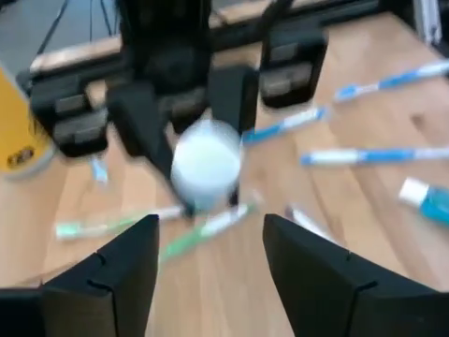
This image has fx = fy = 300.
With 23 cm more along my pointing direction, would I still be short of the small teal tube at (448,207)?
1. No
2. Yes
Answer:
1
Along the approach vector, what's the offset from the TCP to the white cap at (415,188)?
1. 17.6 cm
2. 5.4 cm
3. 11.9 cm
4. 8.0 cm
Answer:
1
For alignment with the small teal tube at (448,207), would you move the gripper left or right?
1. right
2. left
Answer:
1
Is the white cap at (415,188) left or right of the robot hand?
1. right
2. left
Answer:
1
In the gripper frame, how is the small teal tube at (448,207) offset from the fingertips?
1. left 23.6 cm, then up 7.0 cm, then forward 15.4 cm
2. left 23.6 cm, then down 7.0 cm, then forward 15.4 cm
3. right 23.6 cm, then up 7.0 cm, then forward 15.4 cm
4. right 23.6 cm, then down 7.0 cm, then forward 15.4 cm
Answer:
4
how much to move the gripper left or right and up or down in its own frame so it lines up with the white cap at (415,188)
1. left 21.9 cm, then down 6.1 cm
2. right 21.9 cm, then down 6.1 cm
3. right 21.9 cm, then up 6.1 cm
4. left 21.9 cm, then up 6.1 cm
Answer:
2
